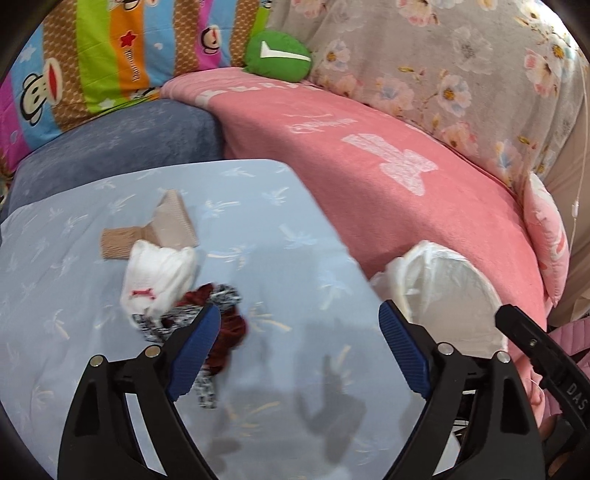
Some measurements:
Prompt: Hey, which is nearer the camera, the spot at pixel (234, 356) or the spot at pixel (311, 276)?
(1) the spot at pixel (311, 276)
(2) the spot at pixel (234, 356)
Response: 2

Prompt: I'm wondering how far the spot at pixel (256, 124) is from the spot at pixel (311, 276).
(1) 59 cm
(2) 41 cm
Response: 2

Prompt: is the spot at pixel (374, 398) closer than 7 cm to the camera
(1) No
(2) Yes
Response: 1

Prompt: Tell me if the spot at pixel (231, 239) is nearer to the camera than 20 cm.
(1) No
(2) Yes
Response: 1

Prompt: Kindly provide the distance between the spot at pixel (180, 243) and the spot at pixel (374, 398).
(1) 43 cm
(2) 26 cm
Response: 2

